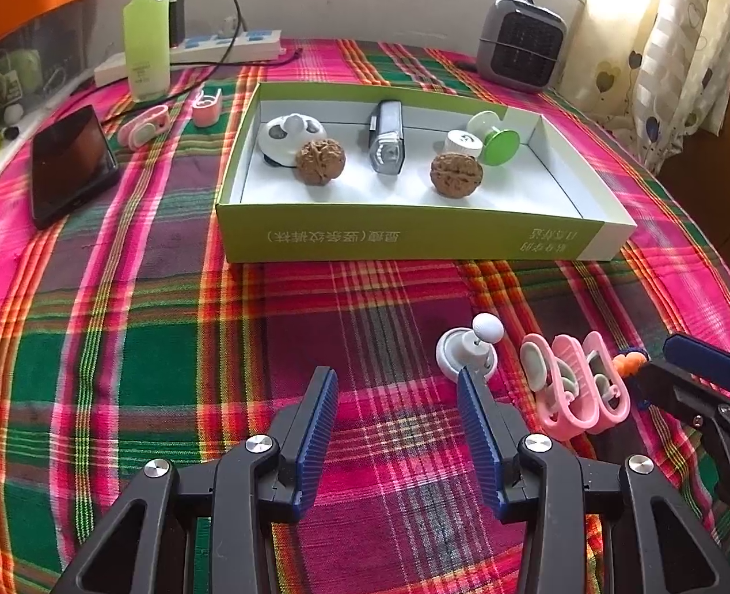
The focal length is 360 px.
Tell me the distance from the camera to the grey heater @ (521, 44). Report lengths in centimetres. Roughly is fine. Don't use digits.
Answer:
thirty-five centimetres
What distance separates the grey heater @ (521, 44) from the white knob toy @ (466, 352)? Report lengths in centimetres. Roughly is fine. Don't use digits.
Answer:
forty-five centimetres
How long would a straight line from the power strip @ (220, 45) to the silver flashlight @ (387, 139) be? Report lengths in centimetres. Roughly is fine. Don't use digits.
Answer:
thirty centimetres
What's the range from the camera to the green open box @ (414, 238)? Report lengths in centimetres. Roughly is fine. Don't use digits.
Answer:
sixteen centimetres
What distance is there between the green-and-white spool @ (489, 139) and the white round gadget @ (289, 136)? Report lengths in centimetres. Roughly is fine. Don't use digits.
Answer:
fourteen centimetres
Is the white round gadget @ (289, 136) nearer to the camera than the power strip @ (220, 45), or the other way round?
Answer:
the white round gadget
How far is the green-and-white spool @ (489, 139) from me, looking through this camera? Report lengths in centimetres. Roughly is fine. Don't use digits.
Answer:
twenty-three centimetres
